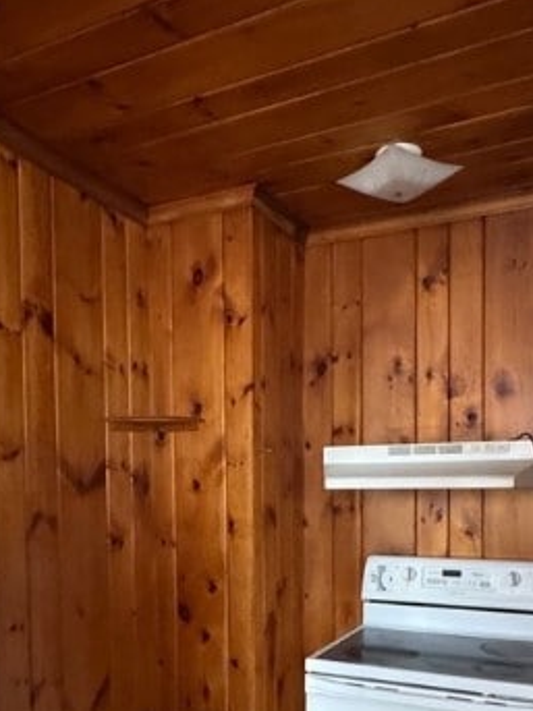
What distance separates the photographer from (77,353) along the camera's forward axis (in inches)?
83.6

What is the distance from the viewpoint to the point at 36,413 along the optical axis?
1934 mm

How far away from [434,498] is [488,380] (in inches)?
18.1

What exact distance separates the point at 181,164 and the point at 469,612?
170 cm

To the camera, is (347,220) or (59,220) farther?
(347,220)

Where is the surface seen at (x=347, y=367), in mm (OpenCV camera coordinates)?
(315, 78, 2549)

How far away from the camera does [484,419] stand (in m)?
2.27

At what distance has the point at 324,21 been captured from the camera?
5.07 feet

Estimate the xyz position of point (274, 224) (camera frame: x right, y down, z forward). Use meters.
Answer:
(0.04, -0.42, 2.50)

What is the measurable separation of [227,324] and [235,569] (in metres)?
0.82

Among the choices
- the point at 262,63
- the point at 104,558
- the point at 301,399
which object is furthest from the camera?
the point at 301,399

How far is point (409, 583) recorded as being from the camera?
2.17 m

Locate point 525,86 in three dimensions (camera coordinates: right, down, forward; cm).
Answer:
(64, -62, 175)

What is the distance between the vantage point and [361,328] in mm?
2552

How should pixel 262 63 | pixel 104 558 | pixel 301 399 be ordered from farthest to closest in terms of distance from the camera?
pixel 301 399 > pixel 104 558 > pixel 262 63

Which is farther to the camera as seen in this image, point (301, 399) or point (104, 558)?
point (301, 399)

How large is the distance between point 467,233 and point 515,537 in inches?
42.6

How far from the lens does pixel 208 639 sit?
2.13m

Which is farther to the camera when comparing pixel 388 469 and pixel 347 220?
pixel 347 220

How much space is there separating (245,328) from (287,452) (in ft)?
1.63

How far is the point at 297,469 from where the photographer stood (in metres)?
2.51

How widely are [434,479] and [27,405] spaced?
50.3 inches

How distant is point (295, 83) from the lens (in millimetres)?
1766
